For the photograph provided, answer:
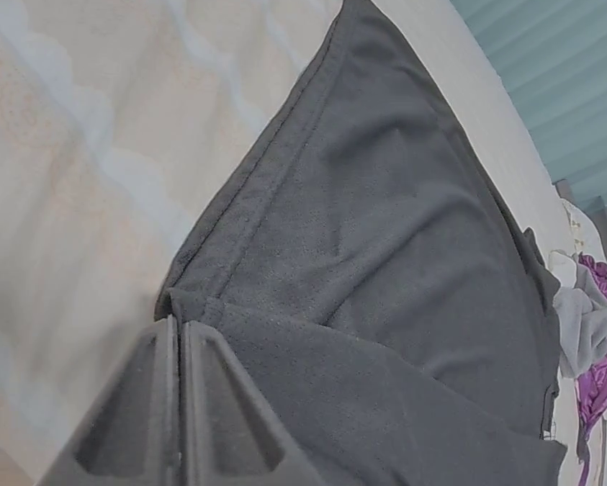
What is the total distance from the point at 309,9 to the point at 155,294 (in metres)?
0.241

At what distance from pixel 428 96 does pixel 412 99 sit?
51 millimetres

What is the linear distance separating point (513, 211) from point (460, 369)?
0.377 m

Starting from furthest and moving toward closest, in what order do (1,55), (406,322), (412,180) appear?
(412,180) → (406,322) → (1,55)

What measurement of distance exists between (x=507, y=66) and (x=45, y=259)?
184.6 centimetres

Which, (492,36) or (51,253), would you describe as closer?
(51,253)

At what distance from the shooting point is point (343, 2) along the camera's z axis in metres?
0.298

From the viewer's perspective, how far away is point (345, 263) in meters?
0.197

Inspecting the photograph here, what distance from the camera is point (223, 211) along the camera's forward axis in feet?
0.488

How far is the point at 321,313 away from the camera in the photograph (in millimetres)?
175

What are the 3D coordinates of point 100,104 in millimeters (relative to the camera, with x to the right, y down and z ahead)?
(-71, -47, 112)

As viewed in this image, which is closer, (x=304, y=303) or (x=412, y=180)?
(x=304, y=303)

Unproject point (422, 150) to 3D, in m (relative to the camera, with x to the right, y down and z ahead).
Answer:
(0.103, -0.073, 0.319)

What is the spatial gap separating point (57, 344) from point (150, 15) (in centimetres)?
14.0

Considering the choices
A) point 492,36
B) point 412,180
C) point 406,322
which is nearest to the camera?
point 406,322

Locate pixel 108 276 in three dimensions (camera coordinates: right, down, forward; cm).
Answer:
(-6.0, 1.3, 11.0)

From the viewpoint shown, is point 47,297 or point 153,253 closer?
point 47,297

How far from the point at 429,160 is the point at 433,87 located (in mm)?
110

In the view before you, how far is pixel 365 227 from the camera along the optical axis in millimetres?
219

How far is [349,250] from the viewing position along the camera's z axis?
0.203 meters

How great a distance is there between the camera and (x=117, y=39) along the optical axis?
0.394ft

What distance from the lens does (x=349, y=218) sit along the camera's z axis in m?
0.212

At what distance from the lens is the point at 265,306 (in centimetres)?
15.2
